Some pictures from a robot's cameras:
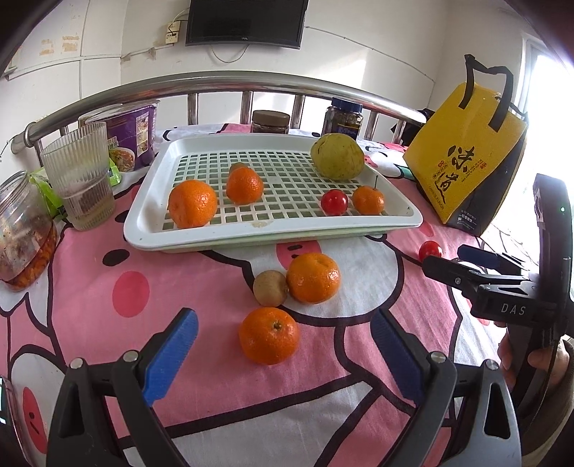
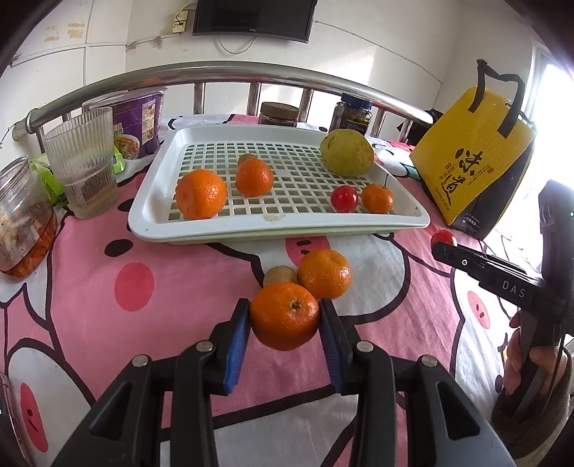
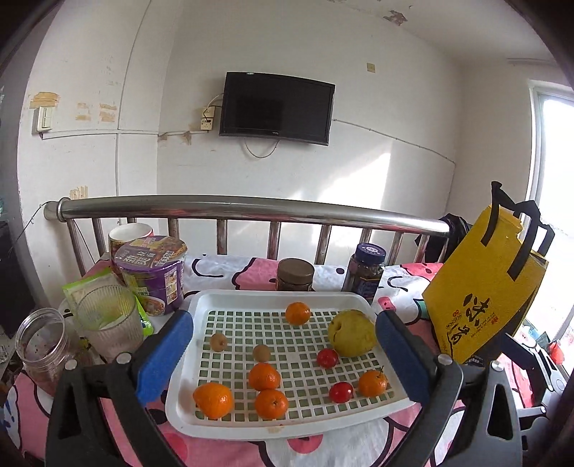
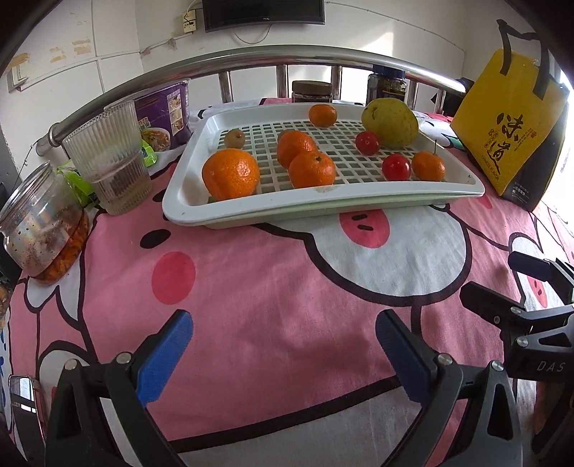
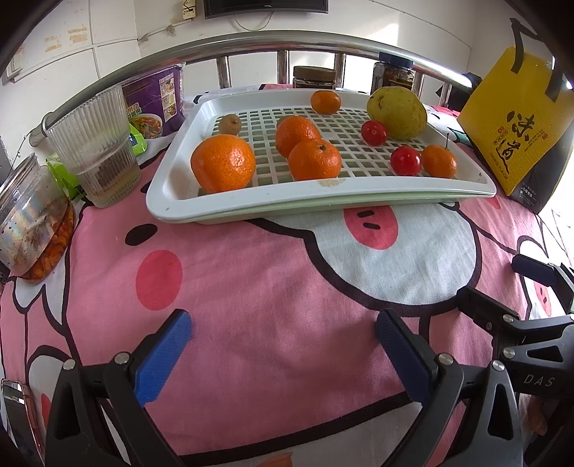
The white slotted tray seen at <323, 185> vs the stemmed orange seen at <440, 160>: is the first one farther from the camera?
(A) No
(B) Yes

A

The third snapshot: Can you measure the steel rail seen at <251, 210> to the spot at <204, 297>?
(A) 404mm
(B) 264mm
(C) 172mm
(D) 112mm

B

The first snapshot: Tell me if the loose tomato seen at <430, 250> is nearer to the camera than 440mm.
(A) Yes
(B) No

A

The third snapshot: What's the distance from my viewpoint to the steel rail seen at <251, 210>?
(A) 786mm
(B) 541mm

B

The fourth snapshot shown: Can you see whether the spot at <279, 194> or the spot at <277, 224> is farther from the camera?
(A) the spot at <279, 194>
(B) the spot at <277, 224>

B

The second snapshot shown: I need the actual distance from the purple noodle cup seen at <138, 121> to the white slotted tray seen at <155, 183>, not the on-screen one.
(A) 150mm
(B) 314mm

A

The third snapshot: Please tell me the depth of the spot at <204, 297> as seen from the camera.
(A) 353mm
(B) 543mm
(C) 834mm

A

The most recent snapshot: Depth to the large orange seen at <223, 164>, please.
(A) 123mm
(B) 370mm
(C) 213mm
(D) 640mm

A

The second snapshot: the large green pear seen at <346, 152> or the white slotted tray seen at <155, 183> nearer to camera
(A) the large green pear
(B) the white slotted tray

B

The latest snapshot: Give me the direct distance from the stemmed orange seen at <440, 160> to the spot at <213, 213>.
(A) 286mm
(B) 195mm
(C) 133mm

B

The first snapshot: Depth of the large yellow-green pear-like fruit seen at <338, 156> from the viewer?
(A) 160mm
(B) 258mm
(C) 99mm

B

